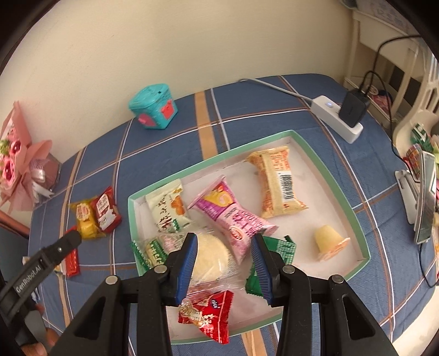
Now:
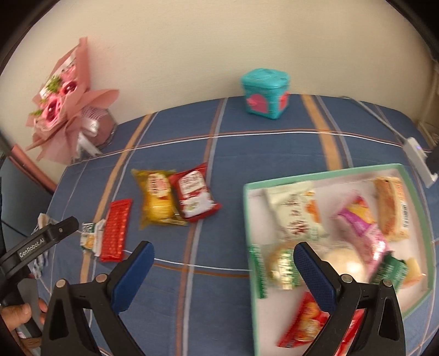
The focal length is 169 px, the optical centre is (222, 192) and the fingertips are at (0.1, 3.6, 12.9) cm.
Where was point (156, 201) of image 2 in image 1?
[83, 224]
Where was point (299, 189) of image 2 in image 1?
[170, 188]
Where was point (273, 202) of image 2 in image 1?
[150, 205]
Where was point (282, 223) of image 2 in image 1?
[155, 221]
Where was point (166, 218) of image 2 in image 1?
[92, 233]
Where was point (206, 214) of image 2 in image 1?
[113, 225]
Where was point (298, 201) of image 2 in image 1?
[165, 200]
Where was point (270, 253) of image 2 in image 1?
[145, 246]
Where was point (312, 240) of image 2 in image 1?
[174, 230]
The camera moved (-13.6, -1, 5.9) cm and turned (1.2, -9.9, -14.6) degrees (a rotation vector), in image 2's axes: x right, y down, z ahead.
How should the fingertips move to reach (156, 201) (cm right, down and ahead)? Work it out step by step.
Same point in image 1: (83, 224)
Lens distortion: too large to triangulate
Estimated depth ≈ 21.5 cm
Right of the camera ≈ -8.8 cm
Down from the camera ≈ 1.2 cm
From the fingertips = (right, down, depth) - fingertips = (-8.8, 1.2, 21.5) - (0.1, 3.6, 12.9) = (-8.9, -2.4, 8.6) cm
Between the fingers? no
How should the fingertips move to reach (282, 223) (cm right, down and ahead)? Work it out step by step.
Same point in image 1: (155, 221)
Lens distortion: too large to triangulate
Estimated depth ≈ 18.8 cm
Right of the camera ≈ 7.1 cm
Down from the camera ≈ 3.6 cm
From the fingertips = (right, down, depth) - fingertips = (7.1, 3.6, 18.8) - (0.1, 3.6, 12.9) = (7.0, 0.0, 5.9) cm
Between the fingers? no
